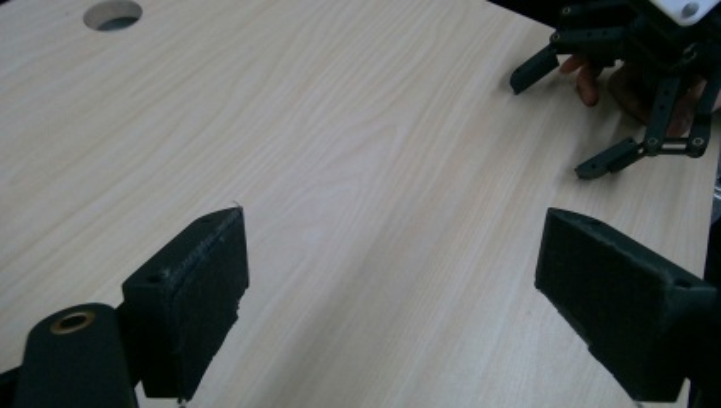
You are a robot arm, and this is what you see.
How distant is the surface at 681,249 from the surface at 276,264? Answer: approx. 11.0 inches
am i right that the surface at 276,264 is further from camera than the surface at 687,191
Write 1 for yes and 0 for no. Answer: 0
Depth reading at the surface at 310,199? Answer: approx. 10.0 inches
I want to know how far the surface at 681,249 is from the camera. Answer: approx. 10.1 inches
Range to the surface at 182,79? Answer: approx. 11.9 inches
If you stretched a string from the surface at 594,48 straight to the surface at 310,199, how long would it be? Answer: approx. 9.5 inches
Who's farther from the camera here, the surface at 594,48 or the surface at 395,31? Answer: the surface at 395,31
